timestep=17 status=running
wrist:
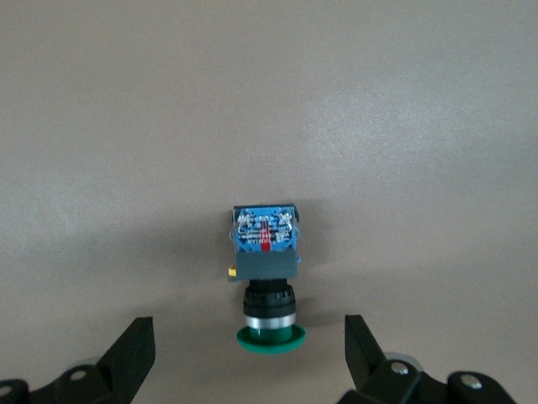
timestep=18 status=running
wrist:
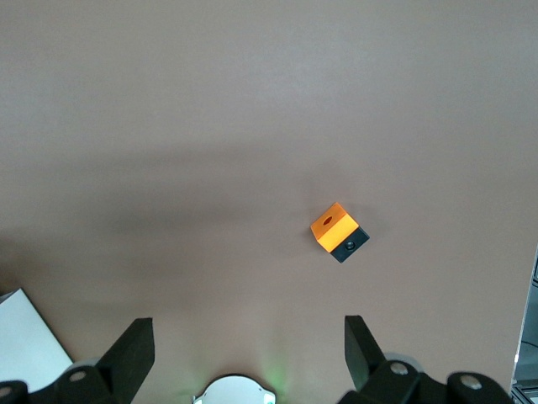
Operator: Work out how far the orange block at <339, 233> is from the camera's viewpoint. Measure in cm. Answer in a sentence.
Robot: The camera is 56.9 centimeters from the orange block at <339, 233>.
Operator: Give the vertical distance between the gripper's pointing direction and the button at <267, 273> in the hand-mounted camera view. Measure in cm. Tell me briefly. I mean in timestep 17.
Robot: 2.2 centimeters up relative to the gripper axis.
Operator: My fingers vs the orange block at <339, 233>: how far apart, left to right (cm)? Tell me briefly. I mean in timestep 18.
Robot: About 13.5 centimeters to the right, I think.
